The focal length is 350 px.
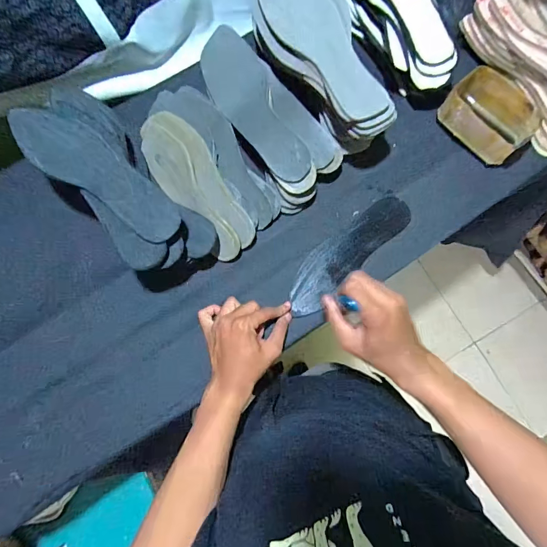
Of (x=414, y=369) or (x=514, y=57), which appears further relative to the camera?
(x=514, y=57)

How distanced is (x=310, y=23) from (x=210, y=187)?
0.259 meters

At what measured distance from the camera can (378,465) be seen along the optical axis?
12.48 inches

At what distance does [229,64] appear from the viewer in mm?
511

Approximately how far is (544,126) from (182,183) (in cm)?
55.7

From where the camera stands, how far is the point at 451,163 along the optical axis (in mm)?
547

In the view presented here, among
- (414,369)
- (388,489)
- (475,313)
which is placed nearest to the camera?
(388,489)

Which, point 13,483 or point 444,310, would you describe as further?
point 444,310

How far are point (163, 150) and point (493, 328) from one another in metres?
1.385

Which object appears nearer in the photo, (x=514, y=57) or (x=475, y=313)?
(x=514, y=57)

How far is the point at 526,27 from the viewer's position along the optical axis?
0.491 meters

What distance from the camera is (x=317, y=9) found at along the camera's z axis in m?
0.473

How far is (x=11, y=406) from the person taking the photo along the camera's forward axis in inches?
20.63

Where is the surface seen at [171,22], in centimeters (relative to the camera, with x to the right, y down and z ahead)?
(-20.5, -50.4, 71.1)

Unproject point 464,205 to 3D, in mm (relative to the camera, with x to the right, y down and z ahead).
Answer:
(296, -105, 550)

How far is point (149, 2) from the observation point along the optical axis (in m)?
0.655

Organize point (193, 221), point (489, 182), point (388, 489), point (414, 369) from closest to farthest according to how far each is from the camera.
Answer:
point (388, 489) < point (414, 369) < point (193, 221) < point (489, 182)

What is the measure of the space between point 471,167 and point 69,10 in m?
0.663

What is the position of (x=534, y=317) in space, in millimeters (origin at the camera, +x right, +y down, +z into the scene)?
(993, 166, 1346)

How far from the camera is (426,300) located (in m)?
1.427

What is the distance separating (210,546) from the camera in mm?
293

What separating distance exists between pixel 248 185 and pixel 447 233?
0.315 metres

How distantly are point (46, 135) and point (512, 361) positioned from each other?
161.0cm
